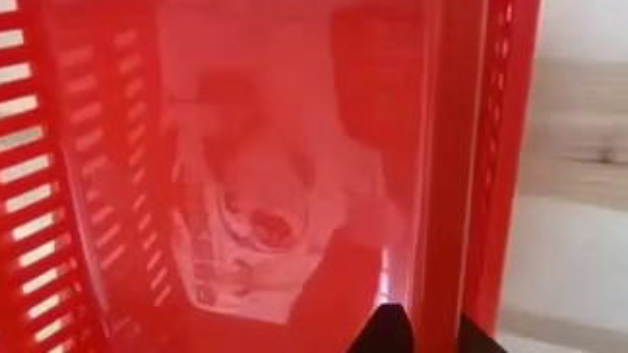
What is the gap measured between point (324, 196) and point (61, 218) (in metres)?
0.089

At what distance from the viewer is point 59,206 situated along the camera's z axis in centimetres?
21.2

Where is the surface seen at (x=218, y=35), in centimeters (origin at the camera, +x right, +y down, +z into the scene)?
(-2.8, -4.2, 19.3)

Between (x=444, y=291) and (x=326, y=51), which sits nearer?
(x=444, y=291)

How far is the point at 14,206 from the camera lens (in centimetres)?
19.6

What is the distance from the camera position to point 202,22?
193mm

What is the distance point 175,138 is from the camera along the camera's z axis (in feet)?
0.681

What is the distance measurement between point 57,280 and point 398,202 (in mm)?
116

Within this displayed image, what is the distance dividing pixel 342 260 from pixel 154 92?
0.080 m

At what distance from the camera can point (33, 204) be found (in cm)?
20.3

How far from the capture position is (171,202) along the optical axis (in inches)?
8.44

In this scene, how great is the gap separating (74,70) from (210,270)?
0.079 metres

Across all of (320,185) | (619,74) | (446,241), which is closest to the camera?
(446,241)

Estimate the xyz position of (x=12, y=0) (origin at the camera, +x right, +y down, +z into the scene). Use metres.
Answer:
(-0.090, -0.052, 0.196)

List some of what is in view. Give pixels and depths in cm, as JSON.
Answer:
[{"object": "red basket", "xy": [161, 163], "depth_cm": 21.1}]

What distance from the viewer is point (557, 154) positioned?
0.584ft

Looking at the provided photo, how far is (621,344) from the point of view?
18.4 centimetres
